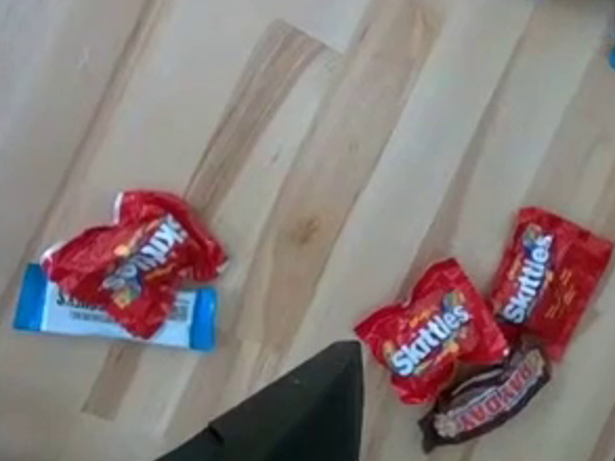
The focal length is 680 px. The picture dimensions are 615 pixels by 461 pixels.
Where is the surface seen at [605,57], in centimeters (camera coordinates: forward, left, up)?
(39.4, -18.2, 10.7)

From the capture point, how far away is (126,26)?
0.374 m

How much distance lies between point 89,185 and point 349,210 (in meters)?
0.135

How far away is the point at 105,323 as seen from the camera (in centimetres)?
37.4

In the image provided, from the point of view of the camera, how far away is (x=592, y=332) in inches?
16.17

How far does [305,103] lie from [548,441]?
0.853 feet

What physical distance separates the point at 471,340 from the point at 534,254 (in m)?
0.065

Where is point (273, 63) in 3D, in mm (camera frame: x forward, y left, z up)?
(381, 16, 90)

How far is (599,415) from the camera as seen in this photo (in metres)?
0.417

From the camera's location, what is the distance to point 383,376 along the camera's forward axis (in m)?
0.402

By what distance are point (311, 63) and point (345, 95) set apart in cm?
2.4

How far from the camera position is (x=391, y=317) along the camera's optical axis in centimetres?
38.5

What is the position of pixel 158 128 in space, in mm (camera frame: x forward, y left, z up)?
(380, 75, 53)

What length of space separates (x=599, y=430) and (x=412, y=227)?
18.8 centimetres

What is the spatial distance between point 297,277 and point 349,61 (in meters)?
0.124

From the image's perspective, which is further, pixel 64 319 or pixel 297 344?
pixel 297 344

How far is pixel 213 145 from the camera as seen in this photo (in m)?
0.383

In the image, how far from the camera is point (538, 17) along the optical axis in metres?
0.389

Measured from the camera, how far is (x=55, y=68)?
1.227 ft
